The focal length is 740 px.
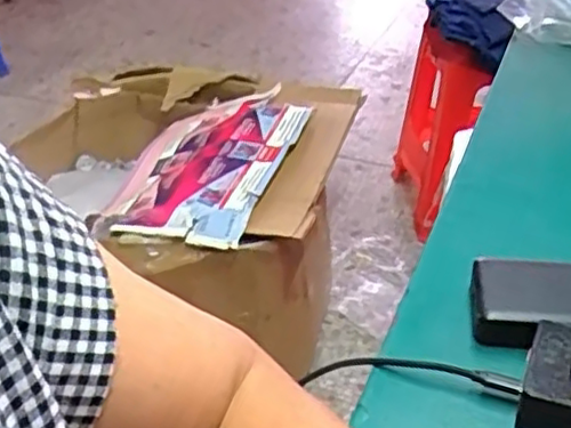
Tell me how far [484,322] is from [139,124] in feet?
4.413

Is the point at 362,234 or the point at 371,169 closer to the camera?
the point at 362,234

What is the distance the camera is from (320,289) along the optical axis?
1.515m

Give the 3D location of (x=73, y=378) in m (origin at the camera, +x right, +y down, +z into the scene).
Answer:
(-0.073, 0.057, 0.267)

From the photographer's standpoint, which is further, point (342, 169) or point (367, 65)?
point (367, 65)

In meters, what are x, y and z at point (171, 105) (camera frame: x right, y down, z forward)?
(-0.249, -0.240, 1.672)

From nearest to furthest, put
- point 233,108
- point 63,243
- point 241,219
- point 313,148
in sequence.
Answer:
point 63,243, point 241,219, point 313,148, point 233,108

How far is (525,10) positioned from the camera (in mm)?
1037

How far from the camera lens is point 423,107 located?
1.985 metres

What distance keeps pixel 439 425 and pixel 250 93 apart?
126.6 centimetres

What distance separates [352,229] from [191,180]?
2.057ft

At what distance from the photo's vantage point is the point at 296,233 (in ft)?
3.969

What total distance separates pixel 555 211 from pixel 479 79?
1074 mm

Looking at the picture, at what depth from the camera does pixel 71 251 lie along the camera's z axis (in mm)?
269

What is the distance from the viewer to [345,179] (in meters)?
2.049

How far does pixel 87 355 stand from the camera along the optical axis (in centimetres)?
27.0

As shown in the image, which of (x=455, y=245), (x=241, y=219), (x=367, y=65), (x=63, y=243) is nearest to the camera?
(x=63, y=243)

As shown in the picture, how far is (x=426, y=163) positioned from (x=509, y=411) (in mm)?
1368

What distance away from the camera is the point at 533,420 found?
440 mm

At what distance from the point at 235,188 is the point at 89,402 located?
1031 millimetres

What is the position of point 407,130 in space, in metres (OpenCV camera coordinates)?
(0.307, -0.210, 1.855)

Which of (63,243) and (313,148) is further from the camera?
(313,148)

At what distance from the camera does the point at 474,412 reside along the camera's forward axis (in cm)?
46.0
